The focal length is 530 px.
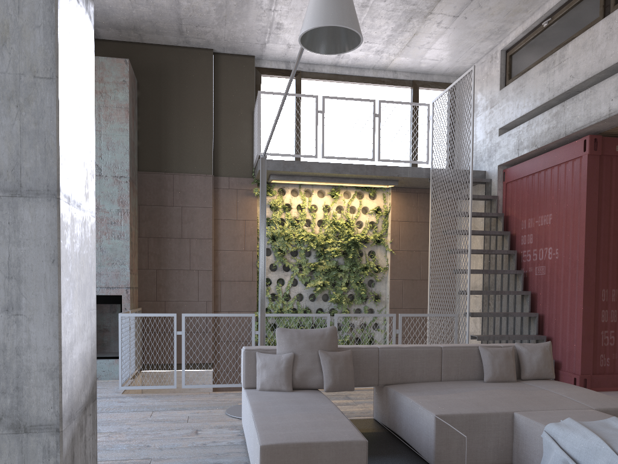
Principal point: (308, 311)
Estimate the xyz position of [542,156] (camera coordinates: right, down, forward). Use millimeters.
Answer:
(3180, -2120, 7214)

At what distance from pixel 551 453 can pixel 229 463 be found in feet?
7.40

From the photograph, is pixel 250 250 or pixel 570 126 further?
pixel 250 250

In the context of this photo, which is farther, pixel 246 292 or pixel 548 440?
pixel 246 292

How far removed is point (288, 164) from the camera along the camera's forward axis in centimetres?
796

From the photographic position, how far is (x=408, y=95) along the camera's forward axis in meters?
9.29

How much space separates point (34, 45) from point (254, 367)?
11.0 ft

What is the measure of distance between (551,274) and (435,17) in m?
3.91

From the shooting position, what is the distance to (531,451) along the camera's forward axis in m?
3.68

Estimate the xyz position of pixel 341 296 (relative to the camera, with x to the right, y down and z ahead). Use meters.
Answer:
(0.57, -0.27, 9.10)

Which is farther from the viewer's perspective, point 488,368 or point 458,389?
point 488,368

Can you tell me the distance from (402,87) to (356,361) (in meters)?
6.33

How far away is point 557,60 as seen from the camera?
6.75 meters

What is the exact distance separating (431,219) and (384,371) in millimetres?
4052

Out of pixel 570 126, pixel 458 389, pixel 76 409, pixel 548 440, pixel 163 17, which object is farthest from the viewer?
pixel 163 17

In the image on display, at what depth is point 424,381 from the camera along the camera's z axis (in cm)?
498

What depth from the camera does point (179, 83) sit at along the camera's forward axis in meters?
8.35

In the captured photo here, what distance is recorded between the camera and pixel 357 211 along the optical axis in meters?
9.20

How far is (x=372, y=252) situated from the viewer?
9453mm

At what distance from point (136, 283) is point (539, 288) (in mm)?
5908

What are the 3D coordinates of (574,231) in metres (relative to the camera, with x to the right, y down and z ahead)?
(3.31, -1.01, 6.60)

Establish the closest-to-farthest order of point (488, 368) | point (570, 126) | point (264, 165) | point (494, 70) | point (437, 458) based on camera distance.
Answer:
1. point (437, 458)
2. point (488, 368)
3. point (264, 165)
4. point (570, 126)
5. point (494, 70)

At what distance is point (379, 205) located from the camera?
365 inches
